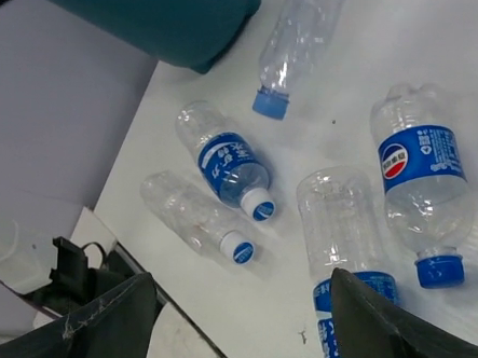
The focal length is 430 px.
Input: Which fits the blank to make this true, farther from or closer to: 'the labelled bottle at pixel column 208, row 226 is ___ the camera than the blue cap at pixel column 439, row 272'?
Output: farther from
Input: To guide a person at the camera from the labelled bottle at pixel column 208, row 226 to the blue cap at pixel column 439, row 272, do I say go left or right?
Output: right
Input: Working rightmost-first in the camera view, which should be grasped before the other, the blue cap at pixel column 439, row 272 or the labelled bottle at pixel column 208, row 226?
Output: the blue cap
